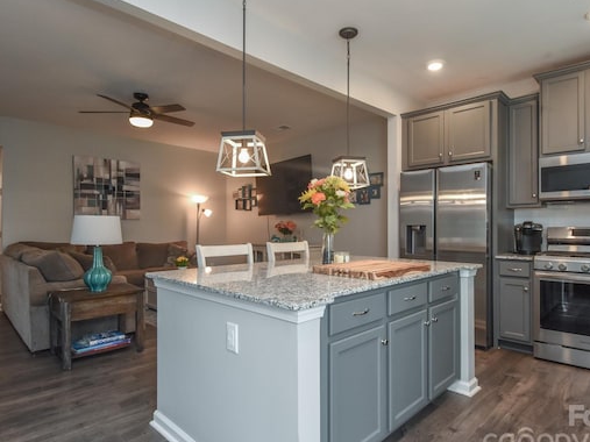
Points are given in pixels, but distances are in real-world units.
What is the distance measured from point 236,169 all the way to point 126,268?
4467mm

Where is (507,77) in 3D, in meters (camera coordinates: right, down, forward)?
(2.21, -1.49, 3.77)

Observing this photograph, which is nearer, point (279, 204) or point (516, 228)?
point (516, 228)

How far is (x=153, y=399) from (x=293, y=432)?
1.53m

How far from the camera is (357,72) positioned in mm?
3669

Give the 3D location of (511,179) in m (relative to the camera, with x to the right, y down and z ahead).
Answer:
(2.17, -0.41, 3.63)

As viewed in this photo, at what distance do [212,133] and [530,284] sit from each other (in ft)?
16.3

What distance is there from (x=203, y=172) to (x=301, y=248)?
15.9ft

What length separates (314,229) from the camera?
596cm

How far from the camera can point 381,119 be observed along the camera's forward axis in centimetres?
504

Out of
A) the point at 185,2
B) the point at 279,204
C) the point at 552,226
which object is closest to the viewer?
the point at 185,2

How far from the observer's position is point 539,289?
10.3 ft

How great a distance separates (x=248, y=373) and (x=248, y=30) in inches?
91.3

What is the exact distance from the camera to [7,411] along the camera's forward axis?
2.44m

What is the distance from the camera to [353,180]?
2.77m

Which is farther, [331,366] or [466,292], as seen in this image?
[466,292]

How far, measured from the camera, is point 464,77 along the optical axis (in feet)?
12.5

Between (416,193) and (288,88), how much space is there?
1819mm

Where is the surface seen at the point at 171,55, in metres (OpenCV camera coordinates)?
(-1.09, -1.48, 3.42)

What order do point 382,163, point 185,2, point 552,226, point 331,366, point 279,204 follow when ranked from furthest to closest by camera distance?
1. point 279,204
2. point 382,163
3. point 552,226
4. point 185,2
5. point 331,366

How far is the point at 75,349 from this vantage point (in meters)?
3.27

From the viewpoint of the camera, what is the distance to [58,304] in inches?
128

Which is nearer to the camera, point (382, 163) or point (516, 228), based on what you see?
point (516, 228)
